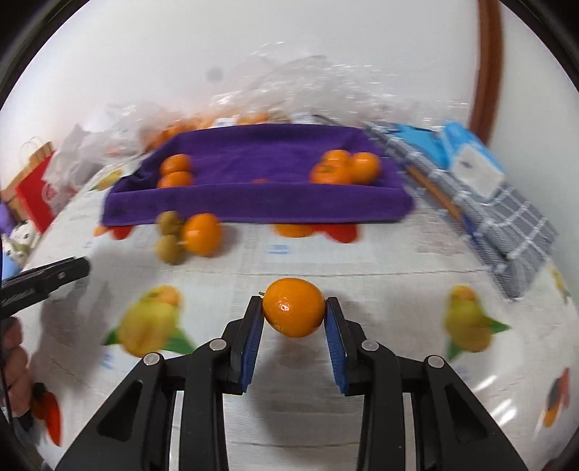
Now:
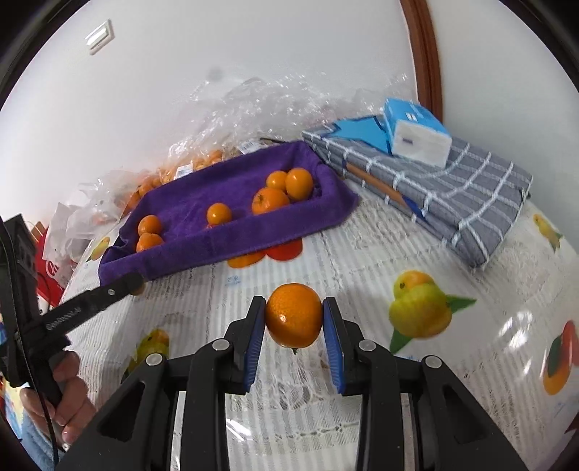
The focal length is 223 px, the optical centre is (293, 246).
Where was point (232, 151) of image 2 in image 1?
[280, 119]
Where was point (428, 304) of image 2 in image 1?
[473, 321]
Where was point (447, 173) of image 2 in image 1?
[490, 205]
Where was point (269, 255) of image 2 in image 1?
[325, 233]
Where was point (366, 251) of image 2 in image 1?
[422, 256]
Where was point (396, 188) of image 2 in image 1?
[455, 204]
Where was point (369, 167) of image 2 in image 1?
[432, 176]
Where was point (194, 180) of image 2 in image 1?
[237, 134]
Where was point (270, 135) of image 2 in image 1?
[326, 115]
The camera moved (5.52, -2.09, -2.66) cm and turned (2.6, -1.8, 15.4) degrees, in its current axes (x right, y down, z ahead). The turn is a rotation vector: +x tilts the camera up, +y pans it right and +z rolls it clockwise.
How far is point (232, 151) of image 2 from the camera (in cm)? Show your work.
Match in image 1: (280, 119)
Lens distortion: too large to triangulate
Depth by eye: about 41.0 cm
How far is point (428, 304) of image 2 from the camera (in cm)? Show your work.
Match in image 1: (473, 321)
Lens distortion: too large to triangulate
Depth by eye: about 14.8 cm
